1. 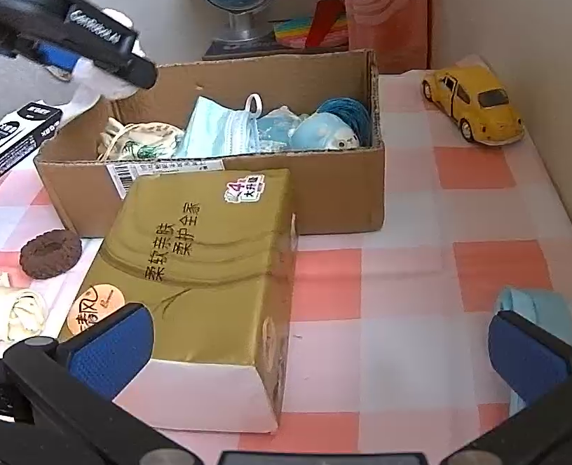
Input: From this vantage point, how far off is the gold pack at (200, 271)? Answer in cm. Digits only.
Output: 23.2
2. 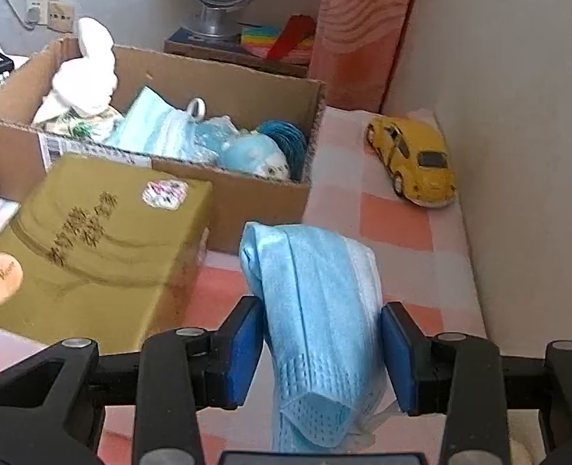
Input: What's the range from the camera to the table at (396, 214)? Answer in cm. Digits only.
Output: 38.8
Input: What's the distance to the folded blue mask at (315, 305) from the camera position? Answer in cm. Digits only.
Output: 12.7
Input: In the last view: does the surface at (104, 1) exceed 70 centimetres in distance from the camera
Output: yes
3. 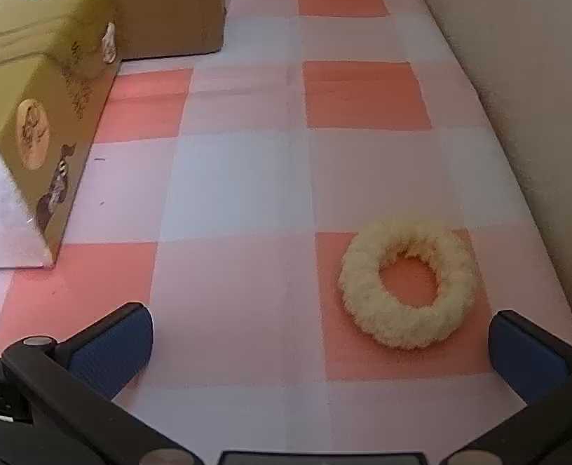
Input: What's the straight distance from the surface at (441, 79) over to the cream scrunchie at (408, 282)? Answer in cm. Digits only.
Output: 12.6
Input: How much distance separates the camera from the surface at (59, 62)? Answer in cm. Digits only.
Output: 17.3
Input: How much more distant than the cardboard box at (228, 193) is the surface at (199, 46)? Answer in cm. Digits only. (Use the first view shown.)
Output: 103.7
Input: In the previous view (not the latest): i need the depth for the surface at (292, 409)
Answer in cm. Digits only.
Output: 11.9
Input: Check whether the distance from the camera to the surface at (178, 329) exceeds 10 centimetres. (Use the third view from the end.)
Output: yes
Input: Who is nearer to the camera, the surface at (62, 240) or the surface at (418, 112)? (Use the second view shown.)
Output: surface at (62, 240)
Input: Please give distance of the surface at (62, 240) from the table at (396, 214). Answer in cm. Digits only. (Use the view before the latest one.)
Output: 24.6
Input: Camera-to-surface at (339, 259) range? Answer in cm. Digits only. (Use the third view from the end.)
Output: 31.3
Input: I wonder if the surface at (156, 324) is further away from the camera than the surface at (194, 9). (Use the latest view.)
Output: no
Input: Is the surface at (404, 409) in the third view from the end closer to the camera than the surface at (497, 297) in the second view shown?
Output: yes
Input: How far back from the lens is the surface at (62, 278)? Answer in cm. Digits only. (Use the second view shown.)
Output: 21.3
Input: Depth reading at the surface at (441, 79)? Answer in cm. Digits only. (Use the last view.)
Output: 24.3
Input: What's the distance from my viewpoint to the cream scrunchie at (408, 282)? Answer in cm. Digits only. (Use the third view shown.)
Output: 16.5
